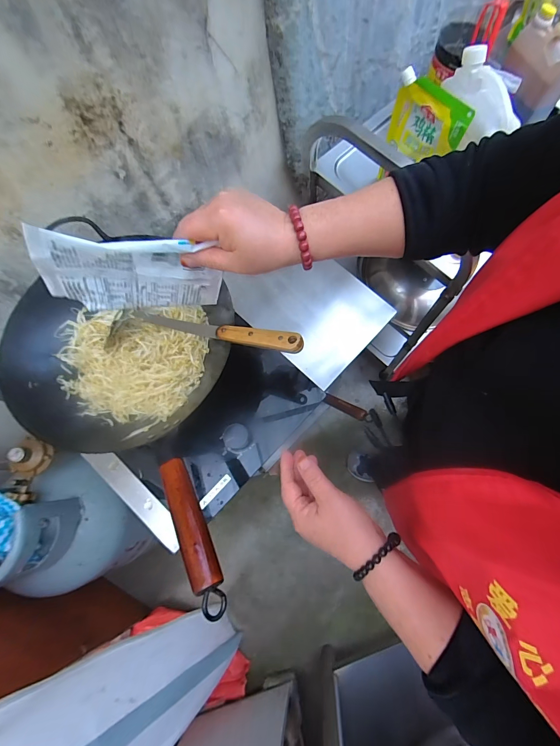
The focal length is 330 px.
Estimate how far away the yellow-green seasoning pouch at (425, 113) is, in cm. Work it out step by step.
Opposite edges: (401, 74), (473, 118)
Real size ≈ 15.0 cm
Size in the image = √((473 − 401)² + (118 − 74)²) = 84 px
Distance = focal length × real size / size in the image = 330 × 15.0 / 84 = 58.9 cm
